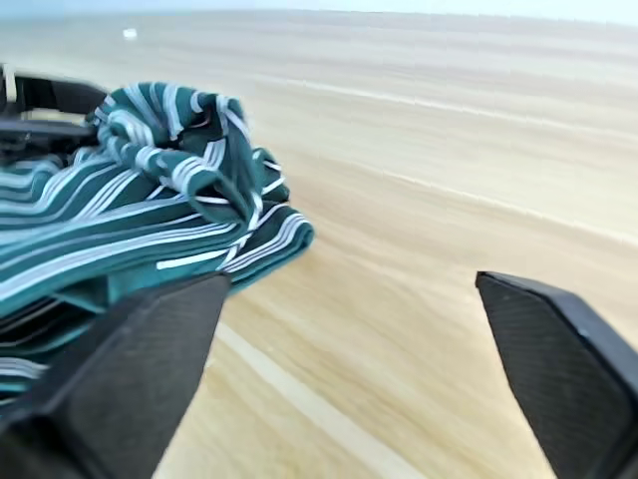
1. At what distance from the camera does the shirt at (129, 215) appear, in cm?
around 15.0 centimeters
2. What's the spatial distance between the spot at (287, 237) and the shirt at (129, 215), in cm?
around 7.9 centimeters
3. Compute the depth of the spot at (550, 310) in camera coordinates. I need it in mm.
around 65 millimeters
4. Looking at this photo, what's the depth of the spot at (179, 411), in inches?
around 3.0 inches
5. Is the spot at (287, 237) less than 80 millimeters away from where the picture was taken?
no
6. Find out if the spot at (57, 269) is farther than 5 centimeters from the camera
yes
